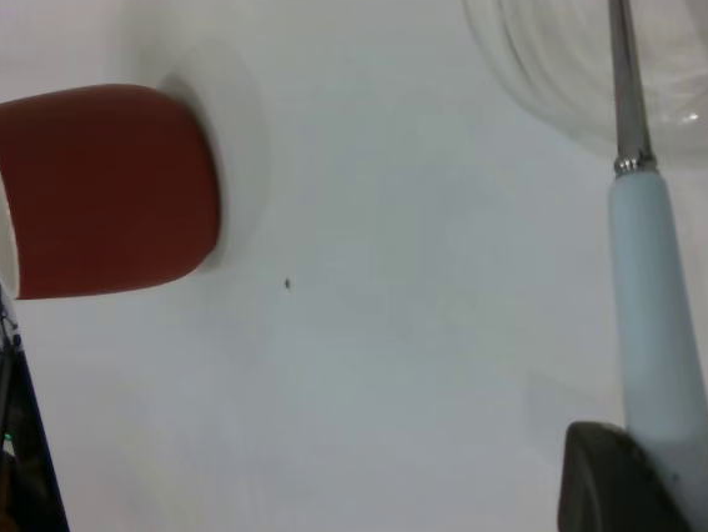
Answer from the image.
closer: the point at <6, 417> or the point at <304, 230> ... the point at <304, 230>
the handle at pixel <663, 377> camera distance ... 10.7cm
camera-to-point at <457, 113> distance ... 20.7cm
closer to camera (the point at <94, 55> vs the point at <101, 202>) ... the point at <101, 202>
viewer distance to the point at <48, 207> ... 29.9cm
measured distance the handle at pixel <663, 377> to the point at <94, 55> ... 41.4cm
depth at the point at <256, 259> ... 32.7cm
